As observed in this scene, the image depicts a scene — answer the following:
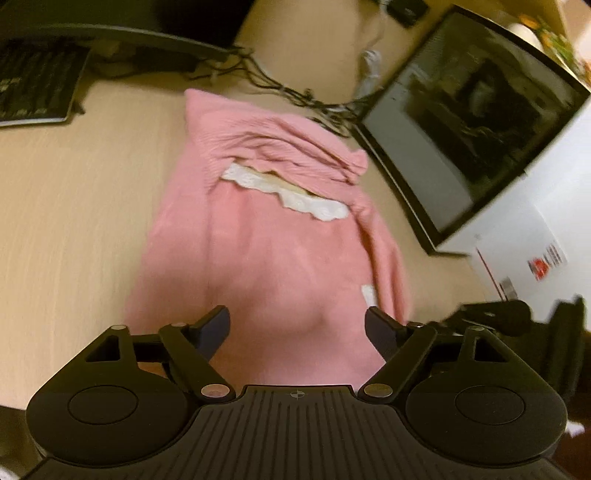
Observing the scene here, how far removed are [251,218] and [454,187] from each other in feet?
1.177

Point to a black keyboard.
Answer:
(33,89)

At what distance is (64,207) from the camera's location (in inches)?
6.68

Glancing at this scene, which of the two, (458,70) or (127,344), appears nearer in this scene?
(127,344)

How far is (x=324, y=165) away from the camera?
0.340 m

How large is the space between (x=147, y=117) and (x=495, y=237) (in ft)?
2.162

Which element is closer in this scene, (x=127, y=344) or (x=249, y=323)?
(x=127, y=344)

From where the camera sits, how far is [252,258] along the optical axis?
23.8 centimetres

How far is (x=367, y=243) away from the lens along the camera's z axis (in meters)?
0.340

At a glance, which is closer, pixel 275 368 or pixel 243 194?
pixel 275 368

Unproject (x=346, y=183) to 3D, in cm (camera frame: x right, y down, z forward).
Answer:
(6.9, -8.4, 36.7)

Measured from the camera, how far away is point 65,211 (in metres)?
0.169

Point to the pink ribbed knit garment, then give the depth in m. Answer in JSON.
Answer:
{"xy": [266, 259], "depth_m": 0.245}

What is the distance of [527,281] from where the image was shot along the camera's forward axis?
42.6 centimetres

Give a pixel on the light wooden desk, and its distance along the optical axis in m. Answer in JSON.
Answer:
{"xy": [74, 207], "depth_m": 0.176}

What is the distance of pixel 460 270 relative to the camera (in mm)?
497

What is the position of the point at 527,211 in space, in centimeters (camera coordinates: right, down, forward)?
(47.1, -6.9, 41.9)

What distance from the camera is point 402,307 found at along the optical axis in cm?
29.7

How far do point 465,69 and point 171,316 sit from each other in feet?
1.942

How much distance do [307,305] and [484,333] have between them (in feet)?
0.586
